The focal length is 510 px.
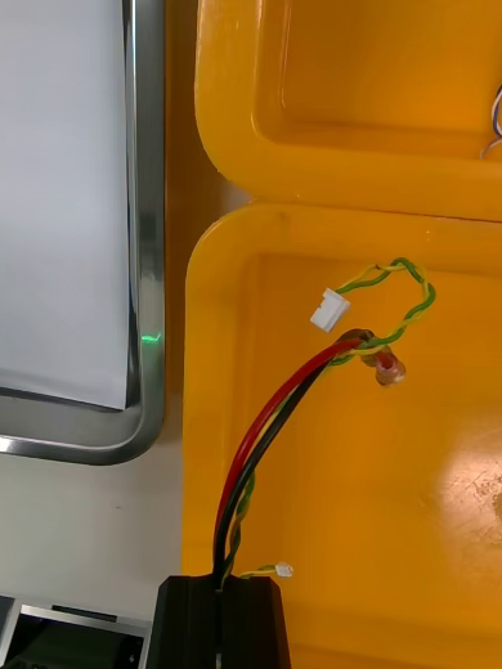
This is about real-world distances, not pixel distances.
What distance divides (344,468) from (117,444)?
0.113 metres

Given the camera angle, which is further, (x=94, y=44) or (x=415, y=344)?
(x=415, y=344)

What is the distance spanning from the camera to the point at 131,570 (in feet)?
1.026

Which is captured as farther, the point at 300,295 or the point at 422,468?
the point at 422,468

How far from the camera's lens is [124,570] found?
1.030 feet

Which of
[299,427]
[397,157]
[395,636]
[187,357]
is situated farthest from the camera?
[395,636]

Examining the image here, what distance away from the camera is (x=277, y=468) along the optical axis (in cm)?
26.2

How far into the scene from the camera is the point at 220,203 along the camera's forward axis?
212mm

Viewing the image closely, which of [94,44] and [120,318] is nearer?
[94,44]

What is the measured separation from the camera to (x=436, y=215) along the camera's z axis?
0.465 feet

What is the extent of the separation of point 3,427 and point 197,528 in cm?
11.1

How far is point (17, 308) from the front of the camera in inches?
9.31

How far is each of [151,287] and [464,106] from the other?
0.434 ft

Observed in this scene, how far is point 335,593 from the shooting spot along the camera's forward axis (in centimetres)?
29.5

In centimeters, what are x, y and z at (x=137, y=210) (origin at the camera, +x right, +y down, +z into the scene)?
(-4.2, -4.5, 18.4)

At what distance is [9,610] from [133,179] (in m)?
0.643

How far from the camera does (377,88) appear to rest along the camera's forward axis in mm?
188

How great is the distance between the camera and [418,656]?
1.019ft

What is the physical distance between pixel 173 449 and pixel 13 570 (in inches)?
6.38

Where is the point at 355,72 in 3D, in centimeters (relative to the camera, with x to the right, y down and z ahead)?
(3.8, -9.5, 18.7)

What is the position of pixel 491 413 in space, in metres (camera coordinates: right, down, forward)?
(0.110, 0.036, 0.238)

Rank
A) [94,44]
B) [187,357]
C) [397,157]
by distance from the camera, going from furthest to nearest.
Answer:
[94,44], [187,357], [397,157]
